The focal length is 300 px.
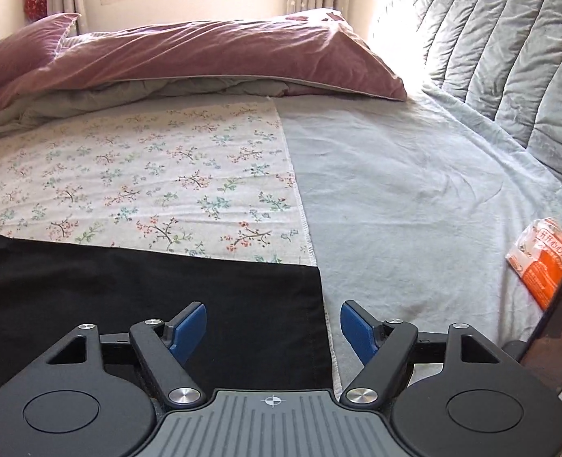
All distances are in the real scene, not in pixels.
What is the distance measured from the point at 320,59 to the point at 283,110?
8.77 inches

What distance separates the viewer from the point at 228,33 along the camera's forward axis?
2.274ft

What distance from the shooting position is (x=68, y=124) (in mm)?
635

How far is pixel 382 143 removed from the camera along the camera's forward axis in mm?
568

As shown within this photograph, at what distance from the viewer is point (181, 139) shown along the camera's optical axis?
1.775 feet

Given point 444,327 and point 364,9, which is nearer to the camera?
point 444,327

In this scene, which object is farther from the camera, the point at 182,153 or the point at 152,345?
the point at 182,153

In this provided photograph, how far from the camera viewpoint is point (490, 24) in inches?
22.13

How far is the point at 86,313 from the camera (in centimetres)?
25.2

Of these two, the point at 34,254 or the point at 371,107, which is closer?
the point at 34,254

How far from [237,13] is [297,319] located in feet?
8.387

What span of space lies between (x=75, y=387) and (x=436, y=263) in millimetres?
377

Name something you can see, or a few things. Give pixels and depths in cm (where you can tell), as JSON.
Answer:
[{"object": "floral sheet", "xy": [131, 181], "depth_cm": 43.3}, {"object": "mauve pillow", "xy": [192, 59], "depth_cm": 67.2}, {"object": "grey quilted headboard", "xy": [496, 55], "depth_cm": 56.5}, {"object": "orange packet", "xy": [545, 258]}, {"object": "pants", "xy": [111, 299], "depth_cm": 26.8}, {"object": "phone", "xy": [561, 339]}]

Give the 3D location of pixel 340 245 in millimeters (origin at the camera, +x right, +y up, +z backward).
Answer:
(71, -20, -356)

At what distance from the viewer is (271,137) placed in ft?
1.818

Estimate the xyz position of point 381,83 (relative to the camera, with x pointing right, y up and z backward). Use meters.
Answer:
(0.294, 0.424, -0.774)

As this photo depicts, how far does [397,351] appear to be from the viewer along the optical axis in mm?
73

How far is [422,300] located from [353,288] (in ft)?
0.262
